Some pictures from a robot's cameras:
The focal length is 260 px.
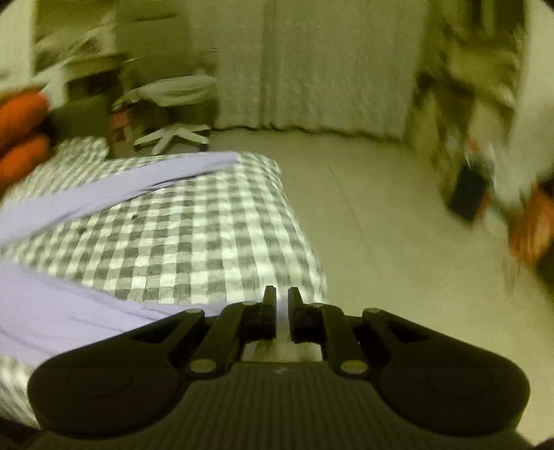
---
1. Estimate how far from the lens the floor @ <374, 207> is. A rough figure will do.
Around 113 cm.
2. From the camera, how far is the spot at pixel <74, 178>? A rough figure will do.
Around 42 cm.
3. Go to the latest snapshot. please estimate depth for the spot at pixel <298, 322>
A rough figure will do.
Around 10 cm.
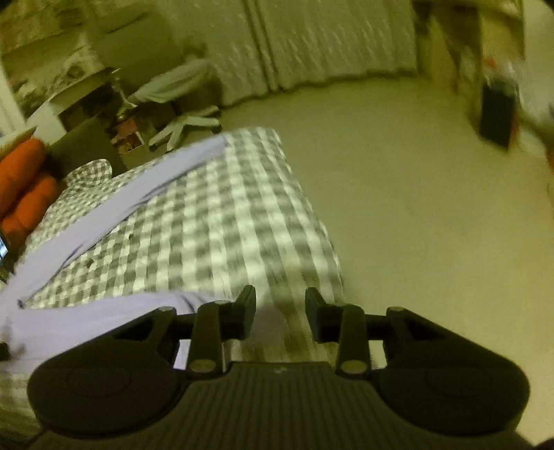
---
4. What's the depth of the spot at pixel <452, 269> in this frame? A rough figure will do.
Around 59 cm.
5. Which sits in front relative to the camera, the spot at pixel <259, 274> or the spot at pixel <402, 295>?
The spot at pixel <259, 274>.
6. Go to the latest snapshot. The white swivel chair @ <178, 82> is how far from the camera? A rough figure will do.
Around 115 cm.
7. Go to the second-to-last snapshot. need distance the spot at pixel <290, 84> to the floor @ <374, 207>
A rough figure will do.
Around 115 cm.
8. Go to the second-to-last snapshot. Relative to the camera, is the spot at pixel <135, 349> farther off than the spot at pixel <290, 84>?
No.
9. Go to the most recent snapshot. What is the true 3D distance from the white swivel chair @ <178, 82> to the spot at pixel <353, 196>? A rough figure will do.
Around 109 cm.
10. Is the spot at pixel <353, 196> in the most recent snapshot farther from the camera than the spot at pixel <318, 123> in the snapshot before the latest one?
No.
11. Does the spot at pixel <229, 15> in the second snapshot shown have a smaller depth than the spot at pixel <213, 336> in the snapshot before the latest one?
No.
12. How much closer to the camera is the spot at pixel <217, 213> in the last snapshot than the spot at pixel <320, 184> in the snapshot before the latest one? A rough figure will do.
96 cm.
